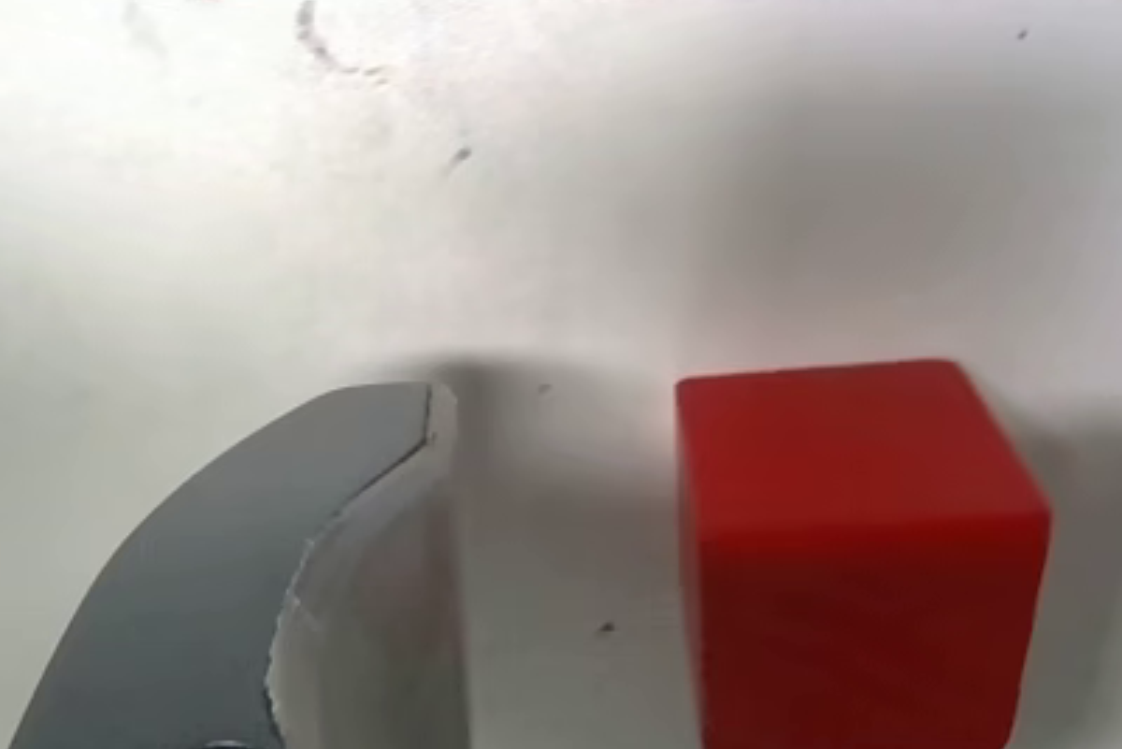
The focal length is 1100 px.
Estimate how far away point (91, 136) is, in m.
0.151
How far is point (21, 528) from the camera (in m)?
0.190
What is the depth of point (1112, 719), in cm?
18.9
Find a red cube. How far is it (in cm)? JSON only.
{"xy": [856, 559], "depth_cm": 12.6}
